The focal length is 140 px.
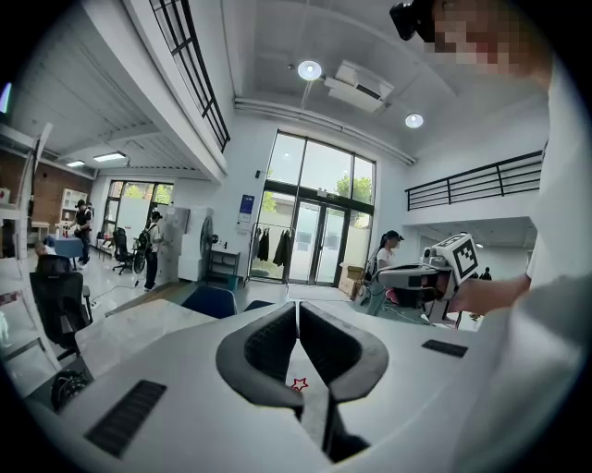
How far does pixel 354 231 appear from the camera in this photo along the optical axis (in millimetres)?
4787

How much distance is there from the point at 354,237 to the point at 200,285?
491.3 centimetres

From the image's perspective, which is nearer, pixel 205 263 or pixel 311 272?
pixel 205 263

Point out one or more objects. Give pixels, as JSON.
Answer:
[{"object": "red star", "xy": [300, 382]}]

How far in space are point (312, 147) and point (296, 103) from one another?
1.626m

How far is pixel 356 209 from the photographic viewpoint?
474.3cm

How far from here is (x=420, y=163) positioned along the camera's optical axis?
4283mm

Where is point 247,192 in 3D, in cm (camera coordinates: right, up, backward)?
(-142.8, 117.4, -376.7)

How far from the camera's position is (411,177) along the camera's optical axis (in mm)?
4746

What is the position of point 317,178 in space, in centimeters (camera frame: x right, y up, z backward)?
(68.1, 186.7, -452.3)

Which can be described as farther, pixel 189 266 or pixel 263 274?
pixel 263 274

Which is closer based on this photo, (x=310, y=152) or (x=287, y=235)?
(x=287, y=235)

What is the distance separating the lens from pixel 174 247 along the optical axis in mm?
2847

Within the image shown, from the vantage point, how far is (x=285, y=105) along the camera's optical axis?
351.1cm

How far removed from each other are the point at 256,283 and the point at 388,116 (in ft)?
24.572

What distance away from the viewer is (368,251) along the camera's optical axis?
15.820 ft

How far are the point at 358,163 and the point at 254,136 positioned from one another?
12.875 feet

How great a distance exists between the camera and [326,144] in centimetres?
462.5
